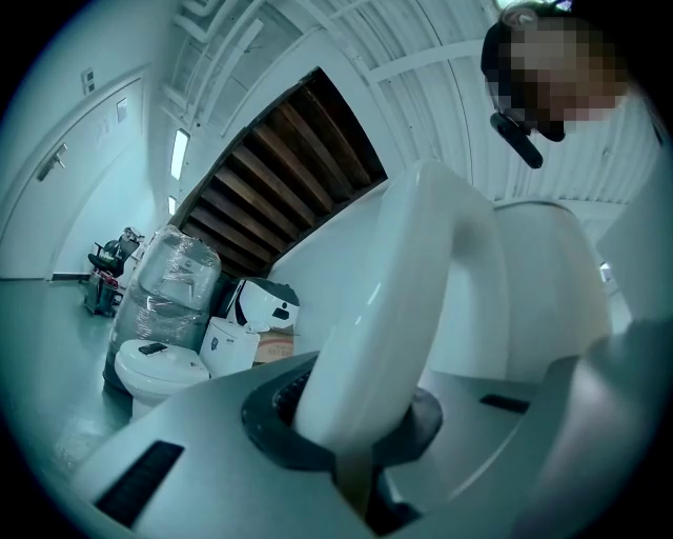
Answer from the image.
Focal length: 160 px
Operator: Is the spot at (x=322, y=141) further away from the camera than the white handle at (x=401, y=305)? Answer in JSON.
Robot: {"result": true}
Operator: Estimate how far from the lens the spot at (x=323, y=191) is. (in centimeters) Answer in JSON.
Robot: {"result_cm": 168.7}
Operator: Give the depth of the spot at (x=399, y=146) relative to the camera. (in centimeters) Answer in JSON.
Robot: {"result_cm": 115.4}
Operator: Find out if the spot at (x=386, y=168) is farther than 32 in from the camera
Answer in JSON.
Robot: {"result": true}
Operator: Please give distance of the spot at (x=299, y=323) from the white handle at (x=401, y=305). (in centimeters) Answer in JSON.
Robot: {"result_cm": 162.7}
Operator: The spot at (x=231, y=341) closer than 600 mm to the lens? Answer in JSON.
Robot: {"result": false}
